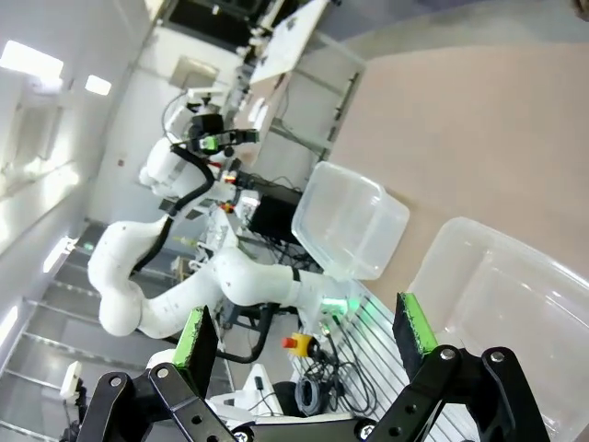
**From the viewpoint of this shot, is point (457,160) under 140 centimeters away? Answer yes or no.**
Yes.

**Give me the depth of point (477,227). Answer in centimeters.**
47.7 centimeters, roughly.

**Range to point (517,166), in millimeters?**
454 millimeters or so.

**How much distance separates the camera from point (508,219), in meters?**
Approximately 0.453 meters.

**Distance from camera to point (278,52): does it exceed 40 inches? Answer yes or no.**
Yes.

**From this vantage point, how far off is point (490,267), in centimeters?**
About 46.2 centimeters.

